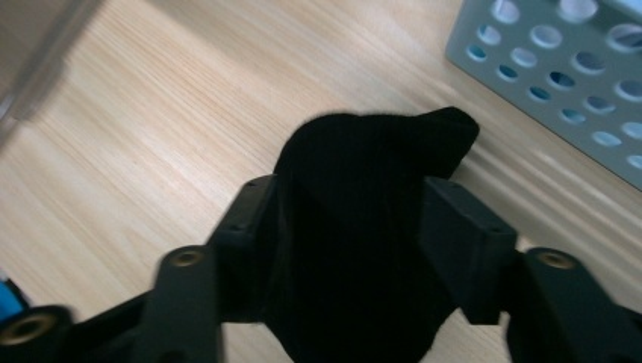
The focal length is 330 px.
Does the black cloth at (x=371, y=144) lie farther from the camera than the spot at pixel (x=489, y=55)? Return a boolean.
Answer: True
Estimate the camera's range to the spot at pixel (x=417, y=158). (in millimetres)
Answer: Its depth is about 151 mm.
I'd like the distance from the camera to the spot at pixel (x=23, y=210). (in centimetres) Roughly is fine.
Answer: It's roughly 19 cm from the lens.
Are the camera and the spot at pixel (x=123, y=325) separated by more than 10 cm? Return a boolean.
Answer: False
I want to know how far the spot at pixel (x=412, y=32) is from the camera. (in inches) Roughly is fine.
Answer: It's roughly 6 in from the lens.
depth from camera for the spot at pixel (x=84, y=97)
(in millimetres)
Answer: It's roughly 188 mm from the lens.
